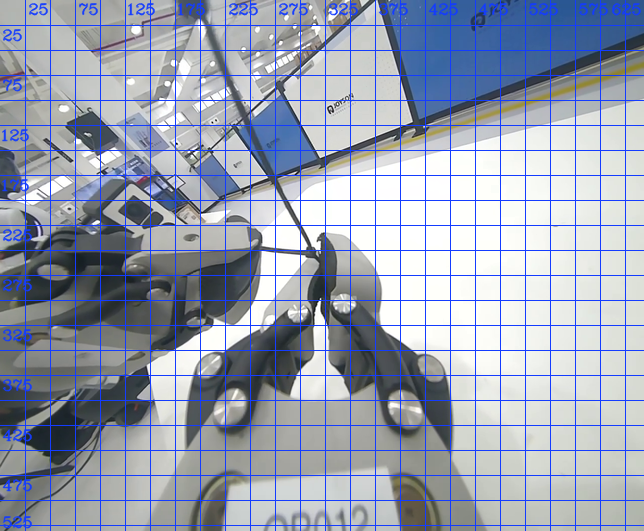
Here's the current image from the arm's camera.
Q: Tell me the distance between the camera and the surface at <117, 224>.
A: Approximately 0.16 m
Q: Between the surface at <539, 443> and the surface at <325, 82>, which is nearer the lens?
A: The surface at <539, 443>
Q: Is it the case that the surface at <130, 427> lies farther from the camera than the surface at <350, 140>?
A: No
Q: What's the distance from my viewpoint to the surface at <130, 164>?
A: Approximately 3.81 m
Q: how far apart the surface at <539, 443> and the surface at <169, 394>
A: Approximately 0.38 m
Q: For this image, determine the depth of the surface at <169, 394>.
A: Approximately 0.30 m
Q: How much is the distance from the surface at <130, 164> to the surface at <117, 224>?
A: Approximately 5.08 m
